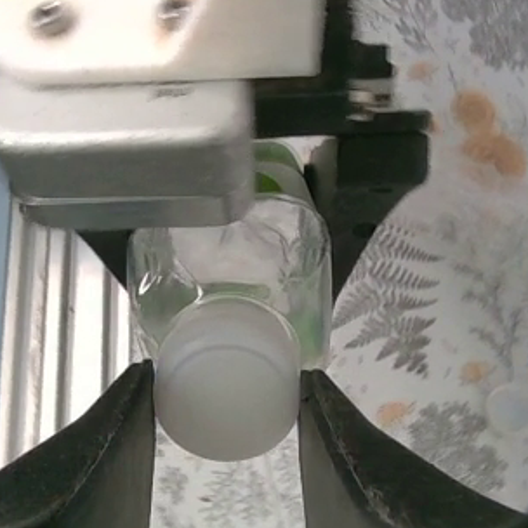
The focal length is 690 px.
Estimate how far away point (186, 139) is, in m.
0.102
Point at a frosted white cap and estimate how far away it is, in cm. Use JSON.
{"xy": [228, 358], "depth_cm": 14.1}
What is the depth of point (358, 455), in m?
0.094
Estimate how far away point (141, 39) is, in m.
0.103
